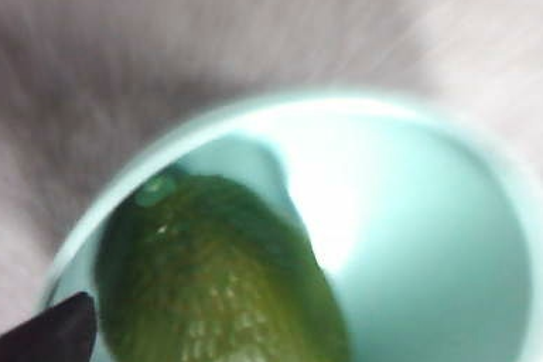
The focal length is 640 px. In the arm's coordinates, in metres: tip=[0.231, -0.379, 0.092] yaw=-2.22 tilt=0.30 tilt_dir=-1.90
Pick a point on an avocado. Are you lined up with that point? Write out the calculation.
Avocado: pixel (222, 327)
Where the gripper would land: (296, 234)
Error right in the image ≈ -0.021 m
Error up in the image ≈ -0.011 m
Image right, in the arm's axes = (cos(yaw), sin(yaw)) = (cos(-2.22), sin(-2.22)) = (-0.605, -0.797)
Image up, in the arm's axes = (-sin(yaw), cos(yaw)) = (0.797, -0.605)
Move = error right · image right + error up · image up = -0.021 · (-0.605, -0.797) + (-0.011) · (0.797, -0.605) = (0.004, 0.023) m
Goal = tip + move = (0.231, -0.379) + (0.004, 0.023) = (0.235, -0.356) m
Length of the move = √(0.004² + 0.023²) = 0.023 m
Lined up (within 0.02 m)? 0.023 ≥ 0.02, so no
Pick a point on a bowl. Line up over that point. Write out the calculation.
Bowl: pixel (433, 228)
Where the gripper would land: (296, 234)
Error right in the image ≈ 0.042 m
Error up in the image ≈ -0.008 m
Image right, in the arm's axes = (cos(yaw), sin(yaw)) = (cos(-2.22), sin(-2.22)) = (-0.605, -0.797)
Image up, in the arm's axes = (-sin(yaw), cos(yaw)) = (0.797, -0.605)
Move = error right · image right + error up · image up = 0.042 · (-0.605, -0.797) + (-0.008) · (0.797, -0.605) = (-0.032, -0.029) m
Goal = tip + move = (0.231, -0.379) + (-0.032, -0.029) = (0.199, -0.408) m
Length of the move = √((-0.032)² + (-0.029)²) = 0.043 m
Already lined up (within 0.02 m)? 0.043 ≥ 0.02, so no
